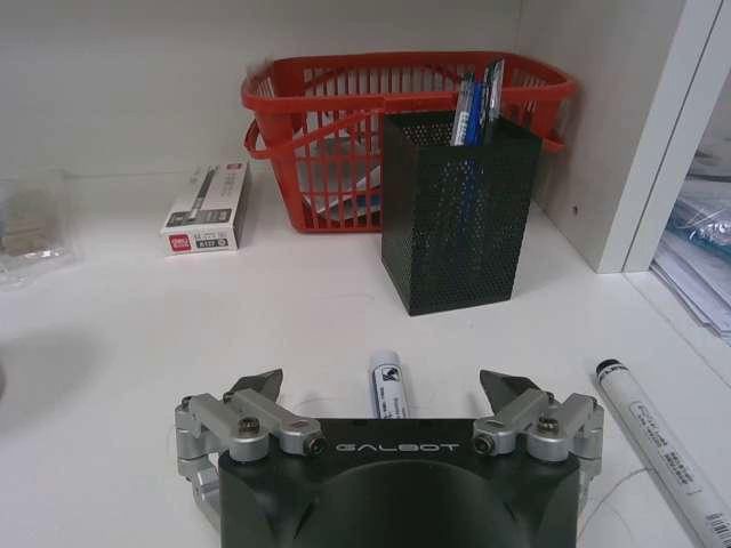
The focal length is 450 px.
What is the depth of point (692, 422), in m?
0.21
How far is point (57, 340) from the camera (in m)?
0.27
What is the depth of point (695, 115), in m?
0.26
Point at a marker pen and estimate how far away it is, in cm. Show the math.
Pixel: (388, 394)
Edges: (371, 388), (404, 383)
Apparent size = sqrt((404 - 371)**2 + (388 - 383)**2) = 33 px
Actual size ~ 1.6 cm
Distance from the camera = focal length * actual size / apparent size = 450 * 1.6 / 33 = 21.8 cm
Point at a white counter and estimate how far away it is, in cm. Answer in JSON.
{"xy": [173, 332], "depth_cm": 27.6}
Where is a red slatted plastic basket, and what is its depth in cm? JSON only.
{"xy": [331, 137], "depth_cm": 31.5}
